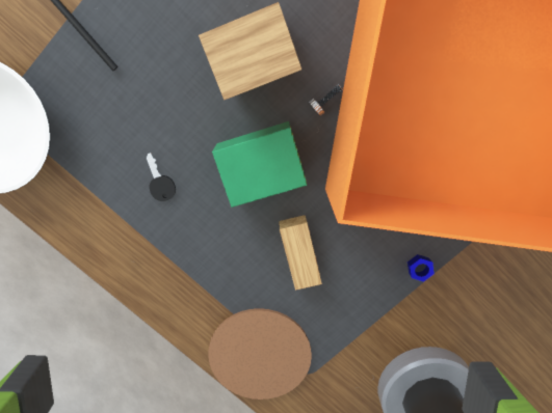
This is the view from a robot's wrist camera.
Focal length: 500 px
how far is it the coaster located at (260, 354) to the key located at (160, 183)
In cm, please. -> 18.4
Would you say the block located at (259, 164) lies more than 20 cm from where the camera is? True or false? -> true
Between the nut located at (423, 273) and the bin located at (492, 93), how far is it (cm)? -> 15.7
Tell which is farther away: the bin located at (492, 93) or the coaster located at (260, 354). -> coaster
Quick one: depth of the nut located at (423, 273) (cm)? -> 43.9
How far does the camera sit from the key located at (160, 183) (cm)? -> 41.5
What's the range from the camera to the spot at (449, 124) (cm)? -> 40.3
